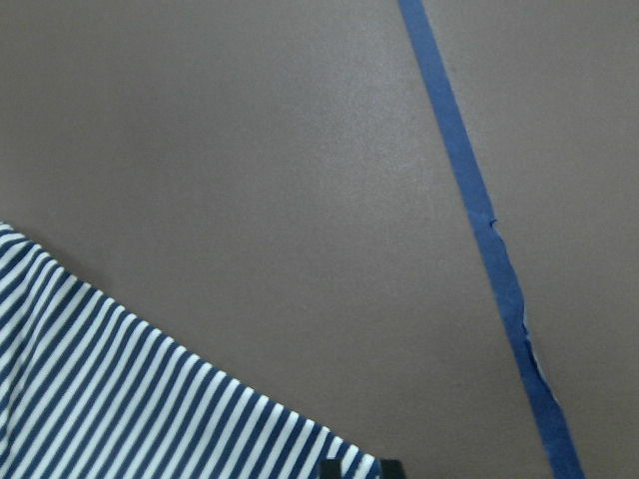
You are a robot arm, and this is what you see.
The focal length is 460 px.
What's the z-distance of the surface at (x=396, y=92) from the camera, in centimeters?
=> It's about 19.8 cm away.
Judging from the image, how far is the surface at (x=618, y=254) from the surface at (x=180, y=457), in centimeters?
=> Roughly 17.9 cm in a straight line.
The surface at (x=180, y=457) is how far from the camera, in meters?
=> Maybe 0.169 m.
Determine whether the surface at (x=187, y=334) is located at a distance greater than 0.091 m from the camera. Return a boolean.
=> true
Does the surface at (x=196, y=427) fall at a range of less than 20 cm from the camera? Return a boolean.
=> true
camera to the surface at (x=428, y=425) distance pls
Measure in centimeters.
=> It's 16.4 cm away.
